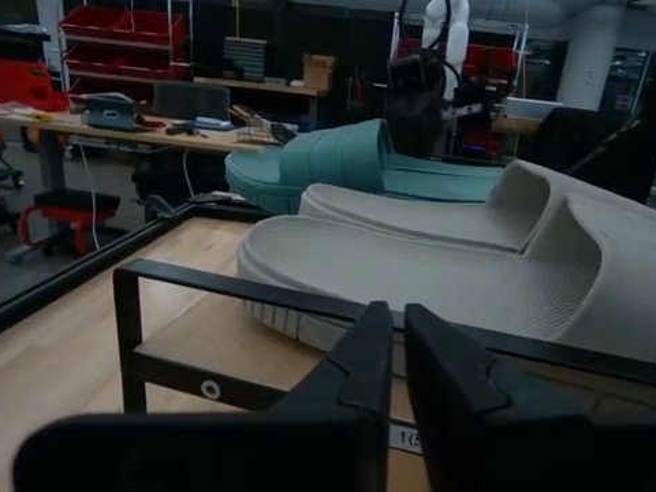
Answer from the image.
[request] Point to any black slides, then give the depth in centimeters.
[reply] I can't spot any black slides.
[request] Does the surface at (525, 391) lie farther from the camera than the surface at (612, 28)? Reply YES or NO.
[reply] NO
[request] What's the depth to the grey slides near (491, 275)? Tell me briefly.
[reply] It's about 19.2 centimeters away.
